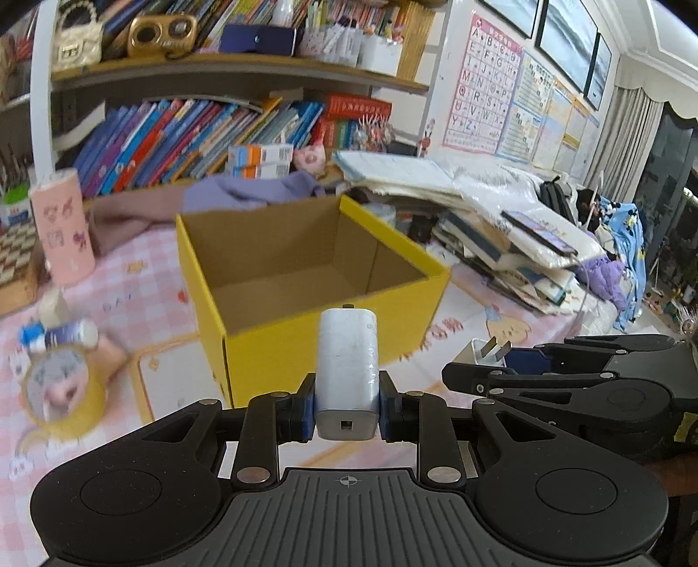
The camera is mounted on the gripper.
is the spot at (x=295, y=433) more distant from the lens than the spot at (x=487, y=152)
True or false?
=> false
The spot at (x=132, y=233) is less than 80 centimetres from camera, true? True or false?
=> true
Who's farther from the camera here, the spot at (x=320, y=165) or the spot at (x=533, y=127)? Use a full sentence.
=> Between the spot at (x=320, y=165) and the spot at (x=533, y=127), the one lying at greater depth is the spot at (x=533, y=127).
In this image, which is closer: the spot at (x=285, y=132) or the spot at (x=280, y=318)? Use a full sentence.
=> Between the spot at (x=285, y=132) and the spot at (x=280, y=318), the one that comes first in depth is the spot at (x=280, y=318).
how far apart the spot at (x=285, y=132) and the spot at (x=280, y=318)
Use a full sentence.
=> The straight-line distance between the spot at (x=285, y=132) and the spot at (x=280, y=318) is 54.4 centimetres.
Please give distance of the spot at (x=295, y=433) from the spot at (x=487, y=152). Use a full sentence.
=> Measured point to point, the spot at (x=295, y=433) and the spot at (x=487, y=152) are 186.7 centimetres apart.
